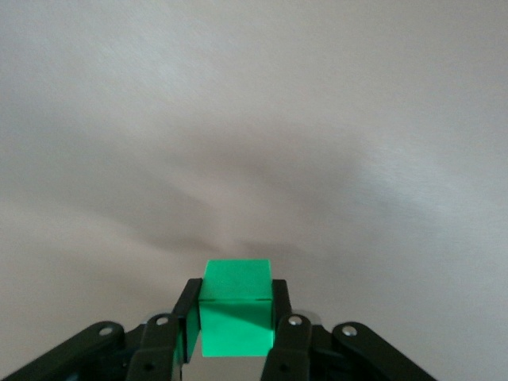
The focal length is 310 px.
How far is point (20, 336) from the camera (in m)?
0.244
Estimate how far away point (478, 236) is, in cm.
24.4
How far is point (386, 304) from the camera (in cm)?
25.8
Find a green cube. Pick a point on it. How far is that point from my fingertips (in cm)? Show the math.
Where the fingertips would meet: pixel (236, 310), depth ≈ 16.4 cm
Green cube: pixel (235, 305), depth ≈ 13.6 cm
Ahead = object depth − fingertip depth = 13.6 − 16.4 = -2.8 cm
Right of the fingertips ≈ 0.1 cm
Down from the fingertips ≈ -1.3 cm
Total distance = √(ahead² + right² + down²) = √((-2.8)² + 0.1² + (-1.3)²) = 3.1 cm
